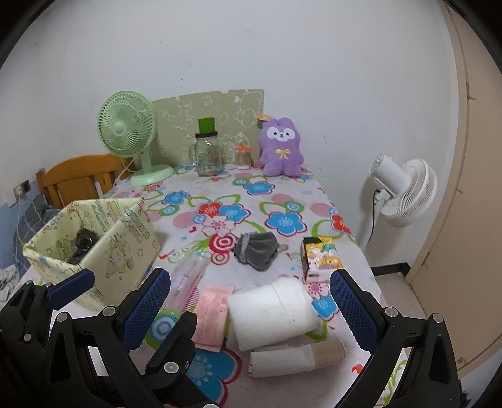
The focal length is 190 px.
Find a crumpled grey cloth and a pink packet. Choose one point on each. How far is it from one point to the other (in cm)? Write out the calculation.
Crumpled grey cloth: pixel (259, 249), depth ≈ 25.7 cm
Pink packet: pixel (212, 317), depth ≈ 19.2 cm
Difference in the image plane ≈ 8.7 cm
Depth difference = 25.7 - 19.2 = 6.5 cm
Distance = √(difference in the image plane² + depth difference²) = √(8.7² + 6.5²) = 10.9 cm
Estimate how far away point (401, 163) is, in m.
0.67
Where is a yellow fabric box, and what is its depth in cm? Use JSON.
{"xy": [104, 248], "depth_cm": 16.7}
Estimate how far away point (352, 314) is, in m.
0.08
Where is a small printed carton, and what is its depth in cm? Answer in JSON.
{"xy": [320, 259], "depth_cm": 24.6}
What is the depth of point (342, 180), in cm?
73.6
